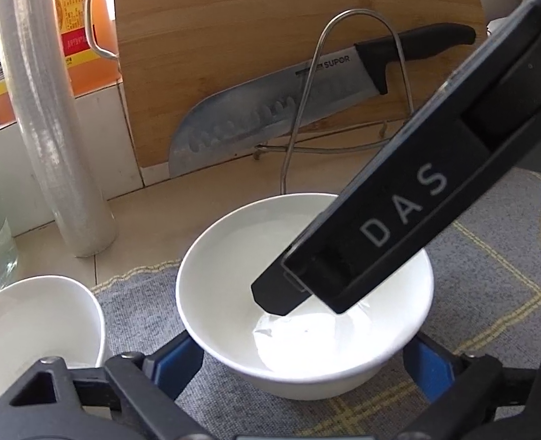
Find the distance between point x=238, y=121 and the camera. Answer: It's 27.1 cm away.
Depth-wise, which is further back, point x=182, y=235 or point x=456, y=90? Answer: I think point x=182, y=235.
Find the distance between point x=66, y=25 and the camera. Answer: 25.6 cm.
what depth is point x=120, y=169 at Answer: 34.1 cm, roughly.
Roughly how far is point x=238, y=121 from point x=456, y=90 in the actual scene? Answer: Just about 22.6 cm.
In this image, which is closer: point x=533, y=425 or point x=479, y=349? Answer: point x=533, y=425
